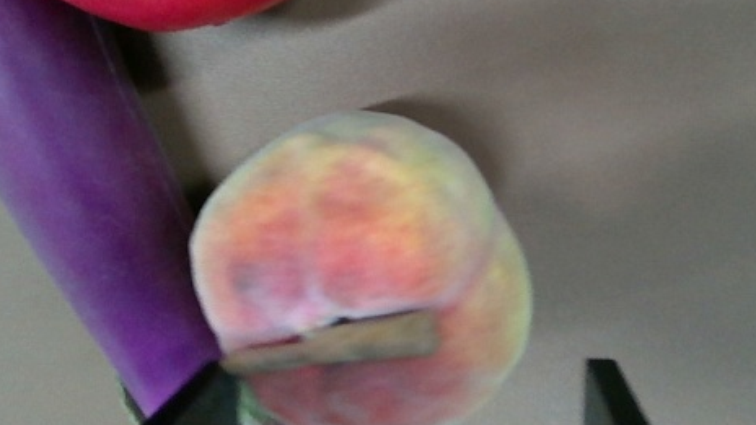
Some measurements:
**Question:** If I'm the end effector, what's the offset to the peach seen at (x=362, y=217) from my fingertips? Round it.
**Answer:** left: 1 centimetre / up: 5 centimetres / back: 3 centimetres

